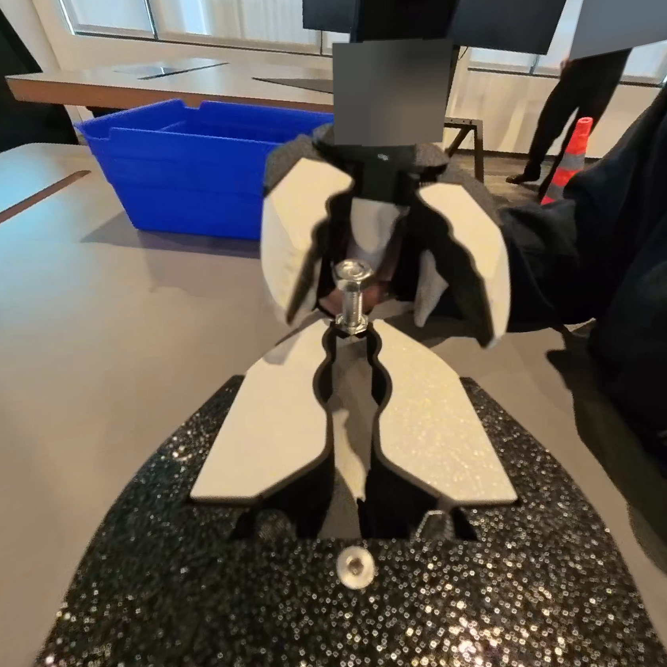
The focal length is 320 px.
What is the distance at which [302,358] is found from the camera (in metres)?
0.103

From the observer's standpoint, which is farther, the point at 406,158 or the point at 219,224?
the point at 219,224

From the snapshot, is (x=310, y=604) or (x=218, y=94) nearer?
(x=310, y=604)

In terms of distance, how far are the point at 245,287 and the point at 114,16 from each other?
434.8cm

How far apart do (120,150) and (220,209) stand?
9.7cm

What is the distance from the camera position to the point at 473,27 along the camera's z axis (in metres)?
2.130

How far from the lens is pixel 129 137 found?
0.314 meters

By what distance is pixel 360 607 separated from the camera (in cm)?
4.4

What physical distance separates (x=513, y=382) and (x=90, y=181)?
623 millimetres

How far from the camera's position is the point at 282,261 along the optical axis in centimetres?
10.2

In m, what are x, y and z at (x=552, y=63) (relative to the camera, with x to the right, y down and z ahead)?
(2.214, -2.704, 3.187)

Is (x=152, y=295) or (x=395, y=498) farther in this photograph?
(x=152, y=295)

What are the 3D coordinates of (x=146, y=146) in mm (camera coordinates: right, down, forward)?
(-175, -175, 319)

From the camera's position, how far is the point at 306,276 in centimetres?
10.0

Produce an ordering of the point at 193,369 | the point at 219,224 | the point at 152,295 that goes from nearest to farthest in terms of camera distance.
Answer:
the point at 193,369 → the point at 152,295 → the point at 219,224

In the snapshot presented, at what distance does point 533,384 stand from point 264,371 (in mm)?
215

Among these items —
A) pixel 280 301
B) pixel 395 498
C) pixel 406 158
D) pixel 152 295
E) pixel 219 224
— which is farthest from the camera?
pixel 219 224

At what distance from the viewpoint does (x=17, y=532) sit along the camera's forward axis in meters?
0.151

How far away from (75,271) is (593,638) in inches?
16.00

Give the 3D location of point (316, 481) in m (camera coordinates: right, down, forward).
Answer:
(-0.004, 0.033, 0.070)

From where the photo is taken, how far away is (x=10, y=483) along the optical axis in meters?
0.168

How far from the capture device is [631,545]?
0.147m
